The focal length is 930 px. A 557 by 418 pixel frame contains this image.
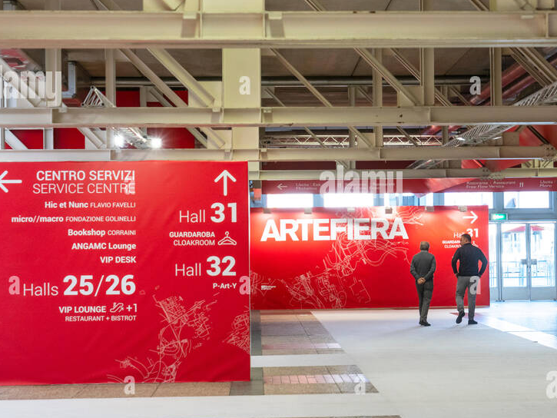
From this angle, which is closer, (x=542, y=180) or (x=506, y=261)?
(x=542, y=180)

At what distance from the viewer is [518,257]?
2669cm

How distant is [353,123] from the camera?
11.5 metres

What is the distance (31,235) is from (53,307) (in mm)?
838

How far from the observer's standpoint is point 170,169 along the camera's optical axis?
1058 cm

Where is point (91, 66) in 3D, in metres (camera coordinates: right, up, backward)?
(-3.32, 2.54, -17.10)

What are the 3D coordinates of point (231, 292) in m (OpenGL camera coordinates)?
(-0.52, -0.94, -10.62)

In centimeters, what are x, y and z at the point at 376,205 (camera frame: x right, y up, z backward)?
(237, 8, -2259)

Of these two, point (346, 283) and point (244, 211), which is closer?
point (244, 211)

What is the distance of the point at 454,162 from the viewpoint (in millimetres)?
20117

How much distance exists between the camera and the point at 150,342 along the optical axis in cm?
1058

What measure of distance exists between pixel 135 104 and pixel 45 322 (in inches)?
317

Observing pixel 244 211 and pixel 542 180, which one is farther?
pixel 542 180

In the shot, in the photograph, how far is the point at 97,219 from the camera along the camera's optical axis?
10640 millimetres

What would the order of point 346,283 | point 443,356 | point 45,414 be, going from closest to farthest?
point 45,414 → point 443,356 → point 346,283

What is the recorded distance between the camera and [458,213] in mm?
22777

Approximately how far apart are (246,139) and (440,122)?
4.95 meters

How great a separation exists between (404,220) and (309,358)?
10.5m

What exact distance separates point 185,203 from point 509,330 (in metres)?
8.18

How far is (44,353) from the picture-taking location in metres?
10.6

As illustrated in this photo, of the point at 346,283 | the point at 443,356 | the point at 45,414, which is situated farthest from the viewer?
the point at 346,283

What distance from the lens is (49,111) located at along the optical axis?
36.9 feet

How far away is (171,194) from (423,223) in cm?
1309
